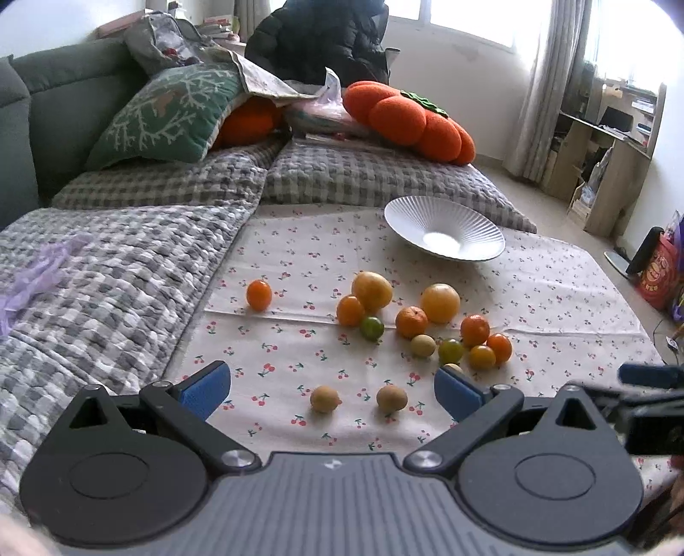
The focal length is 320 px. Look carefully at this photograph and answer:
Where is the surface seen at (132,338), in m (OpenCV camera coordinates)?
(-0.200, 0.046, 0.272)

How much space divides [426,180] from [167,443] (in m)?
0.65

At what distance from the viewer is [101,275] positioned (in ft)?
0.98

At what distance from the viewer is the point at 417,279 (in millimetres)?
452

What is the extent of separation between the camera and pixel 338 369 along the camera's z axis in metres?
0.33

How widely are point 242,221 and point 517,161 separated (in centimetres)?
245.5

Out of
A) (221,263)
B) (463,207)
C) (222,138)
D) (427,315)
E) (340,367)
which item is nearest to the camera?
(340,367)

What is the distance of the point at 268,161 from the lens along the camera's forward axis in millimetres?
705

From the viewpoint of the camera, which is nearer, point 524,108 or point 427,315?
point 427,315

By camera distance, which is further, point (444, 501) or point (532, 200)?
point (532, 200)

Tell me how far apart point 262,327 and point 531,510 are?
0.34 metres

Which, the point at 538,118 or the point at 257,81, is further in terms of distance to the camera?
the point at 538,118

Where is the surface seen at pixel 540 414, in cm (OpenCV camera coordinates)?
(6.2, 3.6, 7.5)

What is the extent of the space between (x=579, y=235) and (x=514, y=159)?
869 mm

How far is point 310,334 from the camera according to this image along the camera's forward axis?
1.177ft

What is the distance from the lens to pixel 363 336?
14.24 inches

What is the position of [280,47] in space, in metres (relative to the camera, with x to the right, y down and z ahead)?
(-0.220, -1.035, 1.039)

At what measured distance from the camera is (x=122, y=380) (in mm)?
241

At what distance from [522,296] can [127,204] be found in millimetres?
741

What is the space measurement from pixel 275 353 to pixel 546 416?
293mm

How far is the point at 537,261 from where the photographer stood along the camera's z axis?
537 millimetres

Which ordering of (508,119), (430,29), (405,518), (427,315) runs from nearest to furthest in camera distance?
1. (405,518)
2. (427,315)
3. (430,29)
4. (508,119)

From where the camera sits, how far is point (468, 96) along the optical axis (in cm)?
201.4
